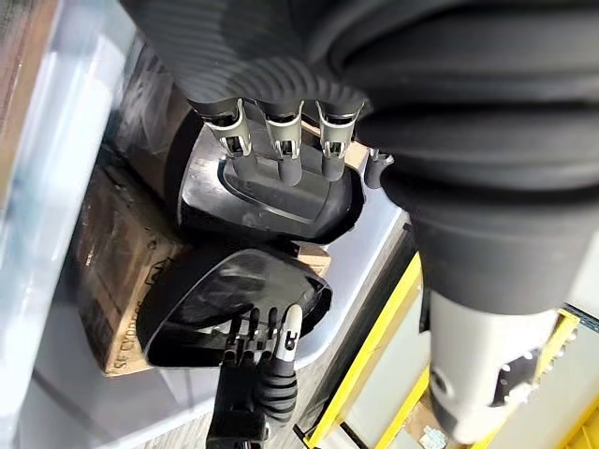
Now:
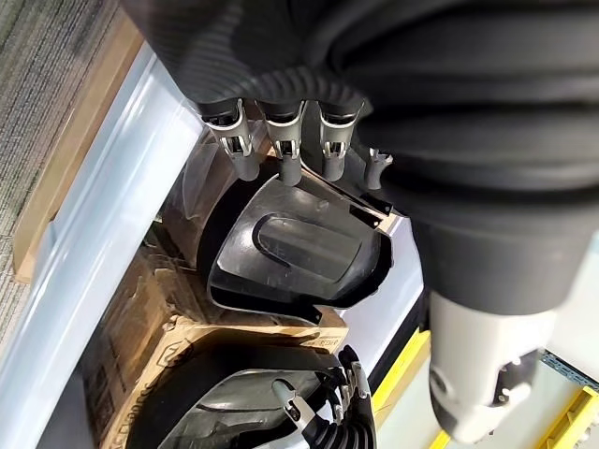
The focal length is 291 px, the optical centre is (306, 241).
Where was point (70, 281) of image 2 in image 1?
[36, 171]
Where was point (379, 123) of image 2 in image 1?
on the gripper
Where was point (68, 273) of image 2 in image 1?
[33, 164]
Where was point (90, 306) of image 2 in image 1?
[58, 195]
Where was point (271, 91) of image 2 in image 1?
on the gripper
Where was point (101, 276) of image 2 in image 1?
[62, 166]
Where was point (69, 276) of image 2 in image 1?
[35, 167]
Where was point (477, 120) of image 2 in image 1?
on the gripper
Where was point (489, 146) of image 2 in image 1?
on the gripper
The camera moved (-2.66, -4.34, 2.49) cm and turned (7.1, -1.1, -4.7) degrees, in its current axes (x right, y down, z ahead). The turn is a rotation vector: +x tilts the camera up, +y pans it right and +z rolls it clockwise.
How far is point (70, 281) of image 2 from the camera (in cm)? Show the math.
Match in image 1: (36, 171)
Lens distortion: small
With the camera's turn undone = (36, 171) rotated by (-7.1, 1.1, 4.7) degrees = (58, 188)
Parallax in y = 188 - 281 = -93 px
Pixels from centre = 188 - 241 = -53 px
Depth = (focal length * move down - pixels from centre * move ahead) / parallax = (291 * (-4.34) - (-53) * 2.49) / (-93) = (-1262.94 - (-131.97)) / (-93) = -1130.97 / (-93) = 12.2 cm
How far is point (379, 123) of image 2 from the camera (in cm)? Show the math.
Match in image 1: it moves with the camera, so can't triangulate
Estimated depth ≈ 5.7 cm
